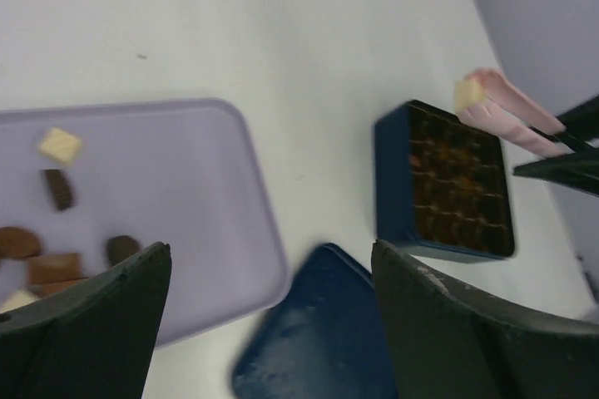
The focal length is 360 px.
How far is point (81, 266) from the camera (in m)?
0.286
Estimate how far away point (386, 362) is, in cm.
39.6
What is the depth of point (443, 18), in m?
0.622
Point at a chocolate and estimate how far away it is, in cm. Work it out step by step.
Position in the image: (15, 243)
Edge pixels: (15, 227), (15, 258)
Size in the image = 258 − 227 = 31 px
Physical size ≈ 2.4 cm
Distance = focal length × physical size ÷ size in the image = 360 × 2.4 ÷ 31 = 27.9 cm
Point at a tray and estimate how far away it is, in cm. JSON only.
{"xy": [164, 174], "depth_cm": 34.2}
